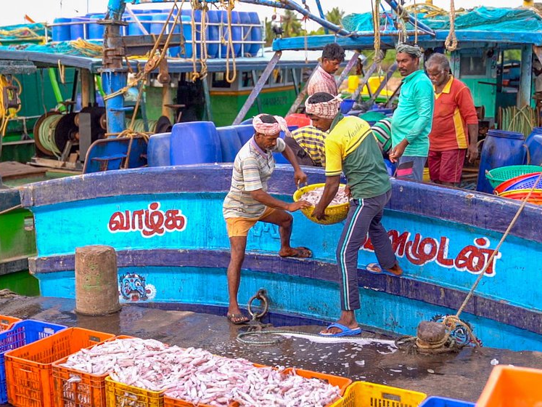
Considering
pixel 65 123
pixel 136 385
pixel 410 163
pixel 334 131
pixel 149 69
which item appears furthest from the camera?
pixel 65 123

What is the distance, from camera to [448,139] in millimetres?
7262

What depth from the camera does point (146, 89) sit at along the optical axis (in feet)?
47.6

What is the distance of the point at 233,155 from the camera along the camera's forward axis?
818 cm

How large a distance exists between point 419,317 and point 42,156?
8.27m

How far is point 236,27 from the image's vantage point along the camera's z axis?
15772 millimetres

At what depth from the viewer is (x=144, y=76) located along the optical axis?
9188 mm

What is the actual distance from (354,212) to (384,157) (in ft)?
7.77

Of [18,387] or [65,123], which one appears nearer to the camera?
[18,387]

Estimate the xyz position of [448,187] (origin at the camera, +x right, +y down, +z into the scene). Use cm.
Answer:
(132, -12, 587)

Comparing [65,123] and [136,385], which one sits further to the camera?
[65,123]

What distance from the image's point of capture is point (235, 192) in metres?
6.14

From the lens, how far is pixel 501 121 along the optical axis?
1156 cm

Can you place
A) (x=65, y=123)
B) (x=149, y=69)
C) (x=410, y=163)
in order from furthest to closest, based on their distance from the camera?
(x=65, y=123)
(x=149, y=69)
(x=410, y=163)

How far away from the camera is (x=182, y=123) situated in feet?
25.9

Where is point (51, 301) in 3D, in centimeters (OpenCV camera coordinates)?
(-193, 87, 695)

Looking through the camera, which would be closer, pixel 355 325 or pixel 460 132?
pixel 355 325

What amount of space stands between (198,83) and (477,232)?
8.91 metres

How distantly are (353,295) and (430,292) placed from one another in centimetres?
62

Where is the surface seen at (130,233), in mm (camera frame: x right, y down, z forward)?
(-1299, 279, 7312)

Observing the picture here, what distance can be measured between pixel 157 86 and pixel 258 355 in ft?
30.8

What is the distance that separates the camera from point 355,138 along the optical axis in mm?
5589

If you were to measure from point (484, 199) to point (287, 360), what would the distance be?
69.8 inches
